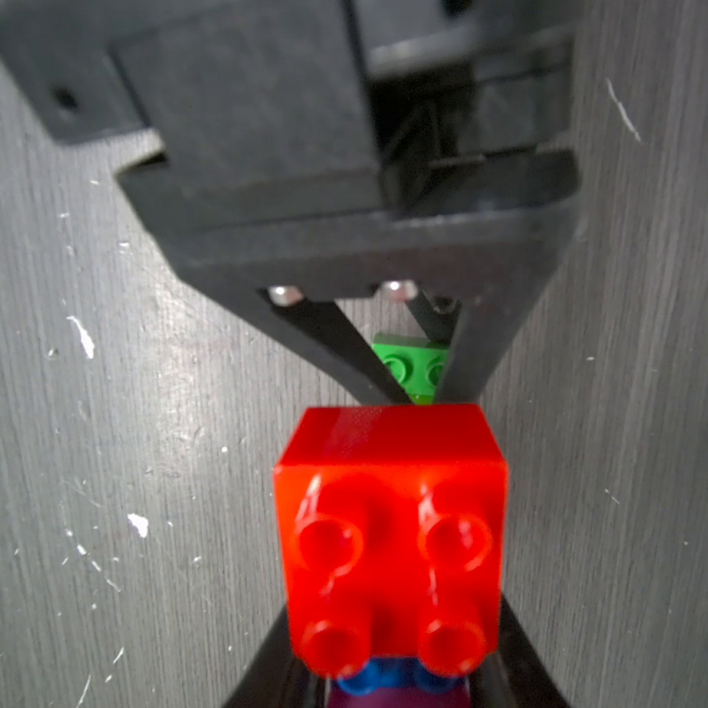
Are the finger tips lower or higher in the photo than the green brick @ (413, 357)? lower
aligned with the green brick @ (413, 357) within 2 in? yes
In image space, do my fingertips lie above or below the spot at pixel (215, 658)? above
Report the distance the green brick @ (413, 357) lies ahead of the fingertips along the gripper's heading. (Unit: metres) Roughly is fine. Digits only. 0.06
